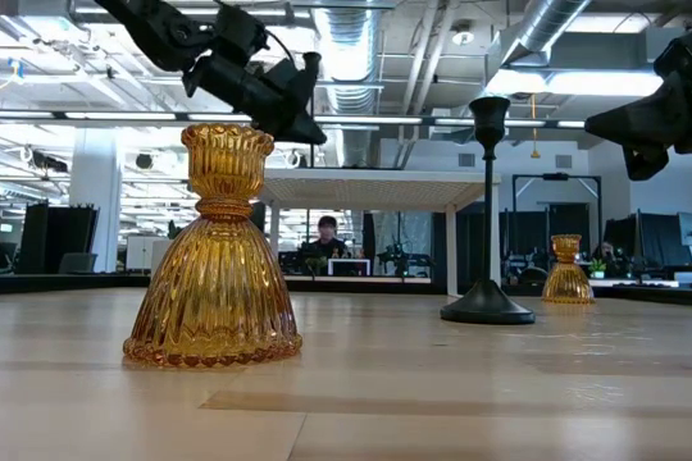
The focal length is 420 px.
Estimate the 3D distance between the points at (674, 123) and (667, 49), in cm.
9.5
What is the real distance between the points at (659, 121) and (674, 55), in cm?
7.9
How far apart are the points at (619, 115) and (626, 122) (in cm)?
0.9
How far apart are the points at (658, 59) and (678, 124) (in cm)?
10.4
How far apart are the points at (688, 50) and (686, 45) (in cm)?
0.5
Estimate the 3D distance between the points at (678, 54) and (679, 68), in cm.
1.4
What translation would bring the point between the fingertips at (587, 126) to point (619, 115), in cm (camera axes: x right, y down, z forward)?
2.3, -0.6, -1.4
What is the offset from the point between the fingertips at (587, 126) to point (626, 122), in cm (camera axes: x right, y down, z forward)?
2.7, 0.1, -1.8
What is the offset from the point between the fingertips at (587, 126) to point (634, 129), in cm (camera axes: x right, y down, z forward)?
3.2, 0.9, -2.3
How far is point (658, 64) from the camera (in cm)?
43.5
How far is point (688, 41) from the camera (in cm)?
39.2
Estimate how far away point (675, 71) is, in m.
0.416
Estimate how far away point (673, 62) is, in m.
0.415
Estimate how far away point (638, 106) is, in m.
0.393
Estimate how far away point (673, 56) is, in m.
0.412
